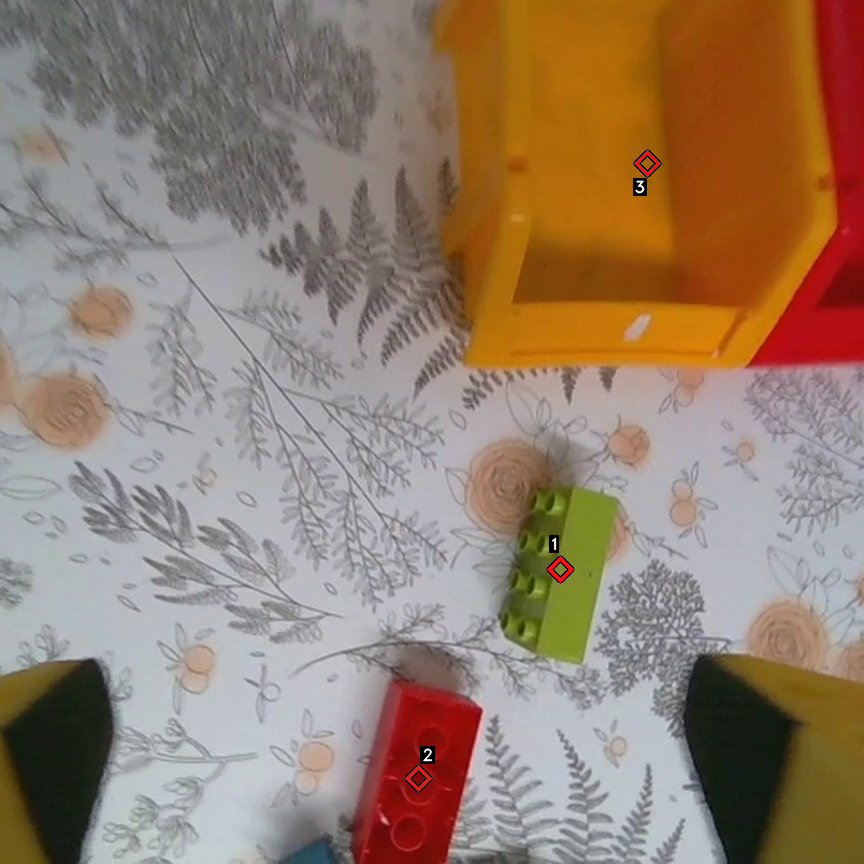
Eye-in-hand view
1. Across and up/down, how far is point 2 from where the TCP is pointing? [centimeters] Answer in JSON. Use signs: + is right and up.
{"right_cm": 1.1, "up_cm": -14.9}
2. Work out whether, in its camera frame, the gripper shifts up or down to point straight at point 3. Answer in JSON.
{"answer": "up"}
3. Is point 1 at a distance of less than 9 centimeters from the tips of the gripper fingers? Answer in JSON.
{"answer": false}
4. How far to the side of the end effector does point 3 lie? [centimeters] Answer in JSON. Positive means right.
{"right_cm": 11.7}
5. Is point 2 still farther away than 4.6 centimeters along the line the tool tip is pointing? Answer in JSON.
{"answer": true}
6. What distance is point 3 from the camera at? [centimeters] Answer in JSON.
{"answer_cm": 31.5}
